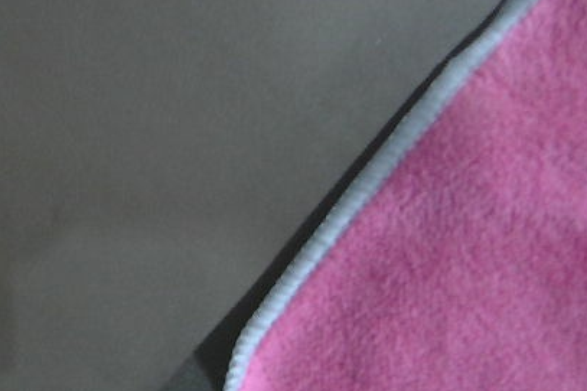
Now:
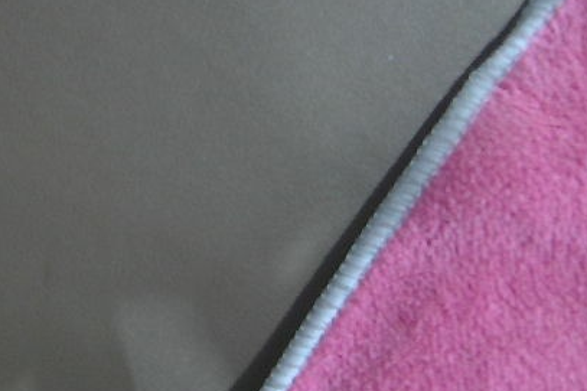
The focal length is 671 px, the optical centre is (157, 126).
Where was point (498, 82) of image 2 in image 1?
[473, 70]
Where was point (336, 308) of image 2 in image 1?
[314, 261]
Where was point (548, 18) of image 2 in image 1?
[523, 15]
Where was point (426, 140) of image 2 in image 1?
[405, 118]
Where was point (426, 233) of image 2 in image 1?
[399, 199]
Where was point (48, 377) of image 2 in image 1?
[54, 308]
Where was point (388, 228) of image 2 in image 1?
[366, 193]
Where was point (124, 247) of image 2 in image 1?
[129, 196]
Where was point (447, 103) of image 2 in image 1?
[427, 85]
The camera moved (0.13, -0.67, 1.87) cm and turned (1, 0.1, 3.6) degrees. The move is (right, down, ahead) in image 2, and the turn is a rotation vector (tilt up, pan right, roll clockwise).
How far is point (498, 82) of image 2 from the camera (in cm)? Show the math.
Match in image 1: (473, 70)
Lens distortion: small
With the camera's turn undone = (473, 70) rotated by (-1, -0.1, -3.6) degrees = (467, 62)
Disparity in x = 467 − 498 = -31 px
Pixels from centre = 467 − 157 = 310 px
Depth = (focal length × move right − pixels from centre × move ahead) / disparity = (671 × 0.13 − 310 × 1.87) / (-31) = (87.23 − 579.7) / (-31) = -492.47 / (-31) = 15.9 cm
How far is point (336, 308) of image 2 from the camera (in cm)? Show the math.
Match in image 1: (314, 261)
Lens distortion: small
With the camera's turn undone = (314, 261) rotated by (-1, -0.1, -3.6) degrees = (322, 263)
Disparity in y = 263 − 308 = -45 px
Pixels from centre = 263 − 126 = 137 px
Depth = (focal length × move down − pixels from centre × move ahead) / disparity = (671 × (-0.67) − 137 × 1.87) / (-45) = (-449.57 − 256.19) / (-45) = -705.76 / (-45) = 15.7 cm
